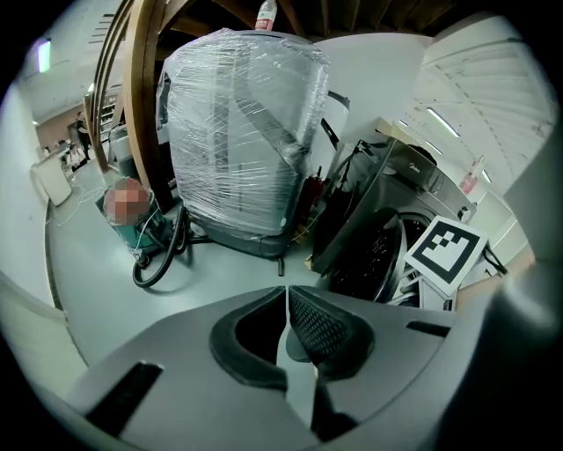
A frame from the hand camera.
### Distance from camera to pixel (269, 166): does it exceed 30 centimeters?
Yes.

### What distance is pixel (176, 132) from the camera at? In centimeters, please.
About 38.5 centimeters.

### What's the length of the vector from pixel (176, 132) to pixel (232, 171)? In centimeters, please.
30.3 centimeters

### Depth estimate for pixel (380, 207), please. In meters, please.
Close to 0.435 meters.

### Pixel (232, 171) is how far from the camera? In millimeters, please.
466 millimeters or so.

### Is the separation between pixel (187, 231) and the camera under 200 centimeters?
Yes.

